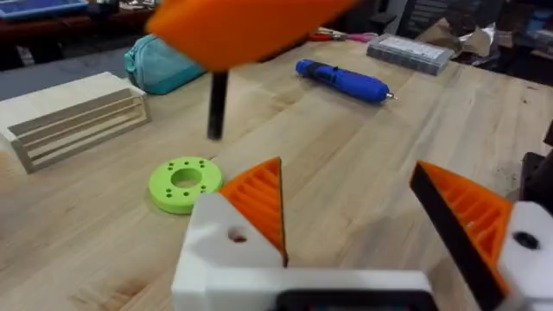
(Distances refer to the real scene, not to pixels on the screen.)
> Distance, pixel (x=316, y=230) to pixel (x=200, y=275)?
They're about 0.270 m apart.
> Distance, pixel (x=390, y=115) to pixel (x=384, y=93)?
They're about 0.043 m apart.
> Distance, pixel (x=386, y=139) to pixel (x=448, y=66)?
They're about 0.451 m apart.
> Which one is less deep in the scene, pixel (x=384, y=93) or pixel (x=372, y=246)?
Pixel (x=372, y=246) sits closer.
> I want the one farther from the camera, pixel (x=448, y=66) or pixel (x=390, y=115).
The more distant is pixel (x=448, y=66).
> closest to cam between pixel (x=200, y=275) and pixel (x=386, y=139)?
Pixel (x=200, y=275) is closer.
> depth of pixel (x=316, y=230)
It's 0.364 m away.
